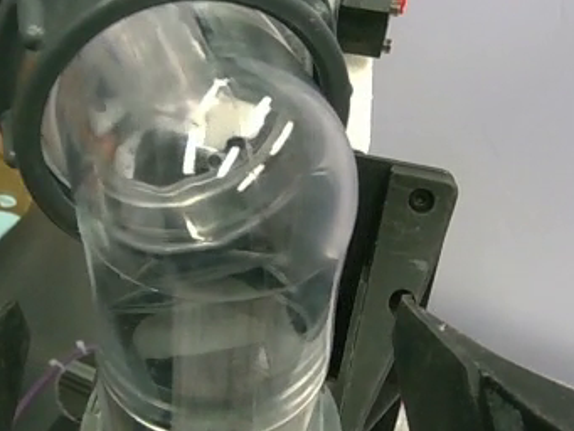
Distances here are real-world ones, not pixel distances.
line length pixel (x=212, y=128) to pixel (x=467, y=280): 0.738m
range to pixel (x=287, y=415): 0.136m
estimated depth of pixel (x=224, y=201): 0.098m
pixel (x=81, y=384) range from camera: 0.673m
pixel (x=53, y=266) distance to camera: 0.787m
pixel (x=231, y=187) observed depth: 0.098m
